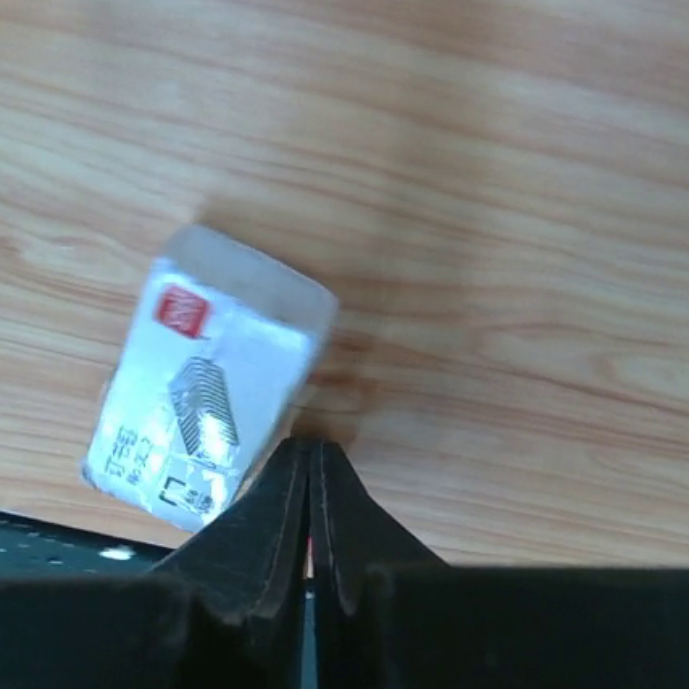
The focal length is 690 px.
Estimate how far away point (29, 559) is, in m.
0.181
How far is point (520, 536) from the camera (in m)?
0.156
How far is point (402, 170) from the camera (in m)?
0.117
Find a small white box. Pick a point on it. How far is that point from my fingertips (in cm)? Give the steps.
Where the fingertips would meet: at (284, 457), depth ≈ 14.9 cm
Small white box: at (231, 325), depth ≈ 11.5 cm
Ahead = object depth − fingertip depth = 11.5 − 14.9 = -3.4 cm
Right of the fingertips ≈ -0.8 cm
Down from the fingertips ≈ -2.6 cm
Total distance = √(ahead² + right² + down²) = √((-3.4)² + (-0.8)² + (-2.6)²) = 4.4 cm
